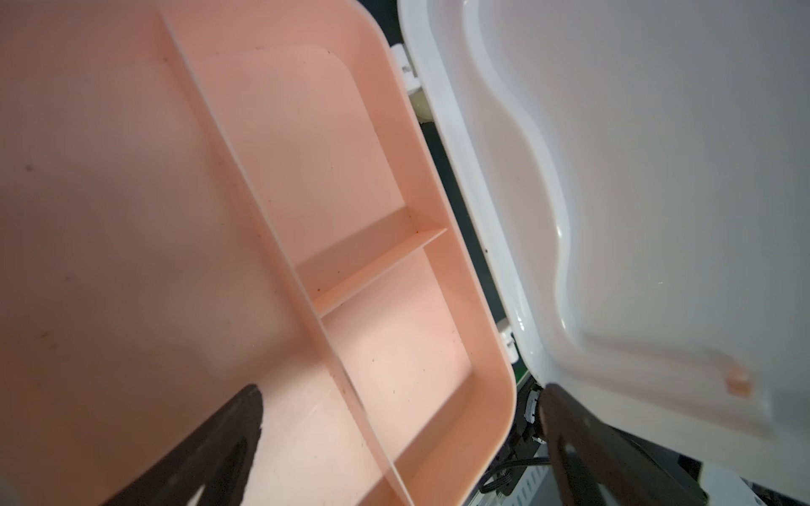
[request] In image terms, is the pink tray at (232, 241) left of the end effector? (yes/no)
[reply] yes
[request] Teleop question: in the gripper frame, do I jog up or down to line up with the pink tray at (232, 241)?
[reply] up
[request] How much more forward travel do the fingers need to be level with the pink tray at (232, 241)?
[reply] 3.6 centimeters
